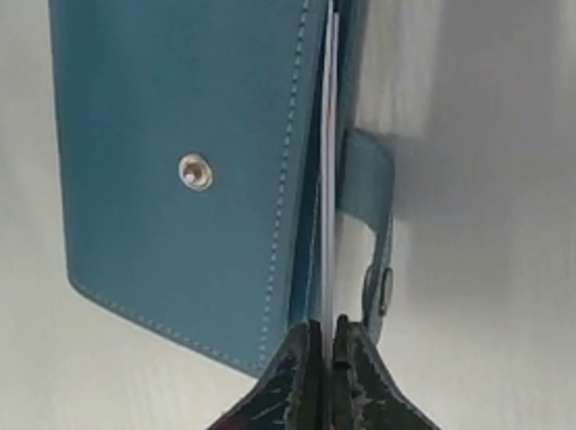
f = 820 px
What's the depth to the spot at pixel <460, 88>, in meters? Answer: 0.166
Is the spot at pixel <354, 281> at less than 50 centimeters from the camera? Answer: yes
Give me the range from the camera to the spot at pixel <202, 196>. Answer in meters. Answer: 0.187
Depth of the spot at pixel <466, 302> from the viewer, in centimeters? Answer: 18.6
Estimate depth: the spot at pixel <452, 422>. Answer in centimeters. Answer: 20.4
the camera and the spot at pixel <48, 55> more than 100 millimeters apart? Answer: yes
